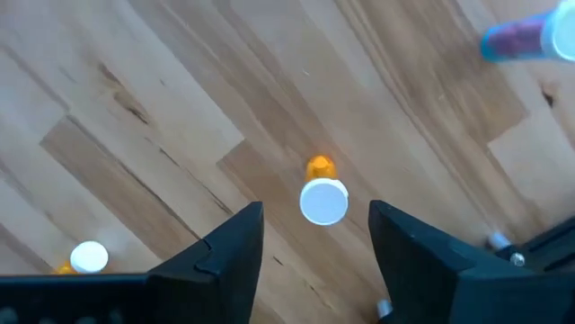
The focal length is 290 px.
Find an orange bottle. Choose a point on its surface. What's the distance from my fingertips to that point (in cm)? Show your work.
Where the fingertips would meet: at (321, 212), depth ~ 10.9 cm
Orange bottle: at (322, 193), depth ~ 15.6 cm
Forward = object depth - fingertip depth = 15.6 - 10.9 = 4.7 cm
Right of the fingertips ~ 0.6 cm
Down from the fingertips ~ -0.2 cm
Distance = sqrt(forward**2 + right**2 + down**2) = sqrt(4.7**2 + 0.6**2 + (-0.2)**2) = 4.7 cm
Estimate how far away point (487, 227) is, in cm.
22.0
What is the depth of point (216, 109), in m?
0.21
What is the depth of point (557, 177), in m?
0.20
